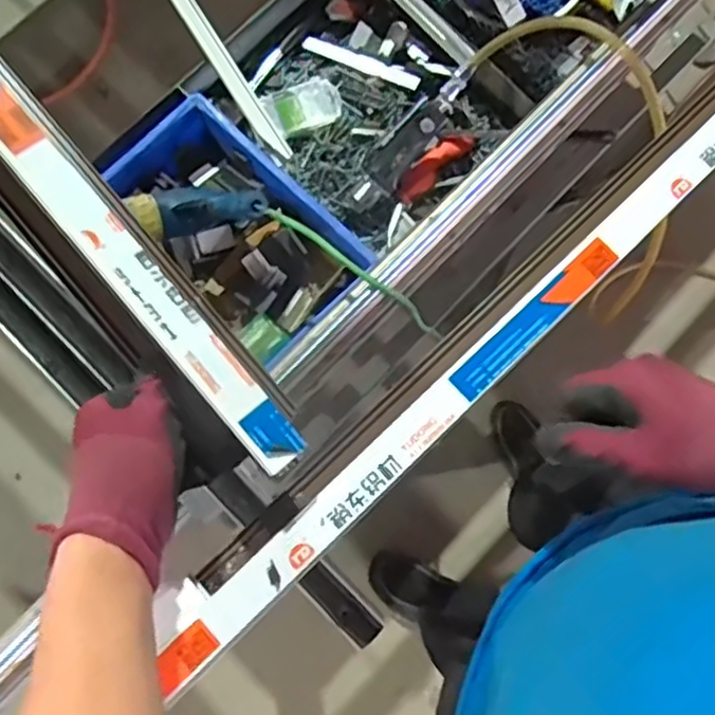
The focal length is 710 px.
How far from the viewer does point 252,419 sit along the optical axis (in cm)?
44.0

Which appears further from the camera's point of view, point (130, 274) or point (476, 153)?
point (476, 153)

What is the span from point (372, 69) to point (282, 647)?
1055 mm

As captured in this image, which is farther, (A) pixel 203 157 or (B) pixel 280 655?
(B) pixel 280 655

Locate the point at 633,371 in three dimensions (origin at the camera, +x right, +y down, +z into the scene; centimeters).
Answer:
(17.4, 0.9, 44.4)

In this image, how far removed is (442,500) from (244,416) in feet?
3.568

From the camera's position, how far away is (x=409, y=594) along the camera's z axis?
4.361 ft

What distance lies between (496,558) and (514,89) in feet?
2.878

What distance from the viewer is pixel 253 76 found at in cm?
106.5

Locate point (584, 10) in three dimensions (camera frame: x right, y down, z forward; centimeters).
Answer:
(36.0, -55.1, 111.7)

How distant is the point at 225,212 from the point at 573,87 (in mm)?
449

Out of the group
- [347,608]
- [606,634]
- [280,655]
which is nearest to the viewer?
[606,634]

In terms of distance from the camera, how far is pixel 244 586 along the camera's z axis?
460 millimetres

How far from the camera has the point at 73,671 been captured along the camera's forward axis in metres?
0.336

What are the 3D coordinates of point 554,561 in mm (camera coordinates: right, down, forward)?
(156, 161, 557)

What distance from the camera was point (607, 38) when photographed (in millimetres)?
851

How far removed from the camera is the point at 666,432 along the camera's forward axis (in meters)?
0.433

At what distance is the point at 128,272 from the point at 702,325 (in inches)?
59.75

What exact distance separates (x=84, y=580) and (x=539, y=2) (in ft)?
3.382

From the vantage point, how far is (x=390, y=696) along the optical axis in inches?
54.04

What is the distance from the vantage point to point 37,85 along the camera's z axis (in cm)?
163.6

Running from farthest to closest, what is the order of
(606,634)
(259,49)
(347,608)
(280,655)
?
(280,655) > (259,49) > (347,608) > (606,634)

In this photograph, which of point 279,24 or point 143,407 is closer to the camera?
point 143,407
